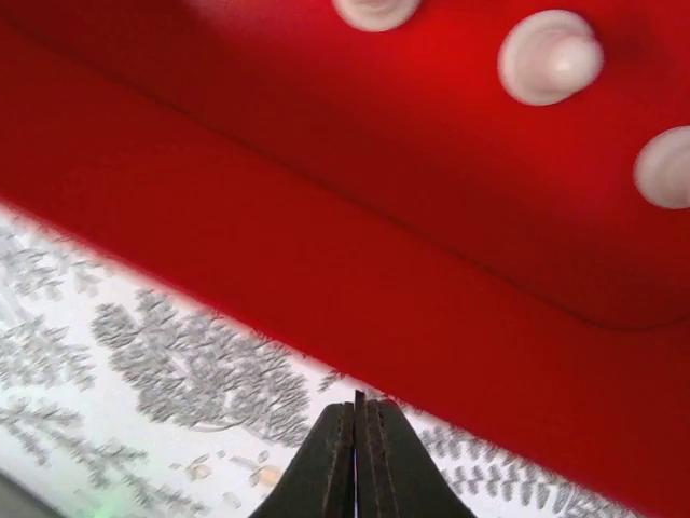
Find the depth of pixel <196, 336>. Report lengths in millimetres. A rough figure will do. 135
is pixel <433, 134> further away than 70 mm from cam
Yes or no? yes
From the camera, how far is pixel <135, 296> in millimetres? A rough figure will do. 132
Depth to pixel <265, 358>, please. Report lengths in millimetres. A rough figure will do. 134
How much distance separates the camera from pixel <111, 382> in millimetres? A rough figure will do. 150
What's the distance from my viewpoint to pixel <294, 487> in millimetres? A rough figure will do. 60
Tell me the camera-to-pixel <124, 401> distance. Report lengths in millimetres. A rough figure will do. 153
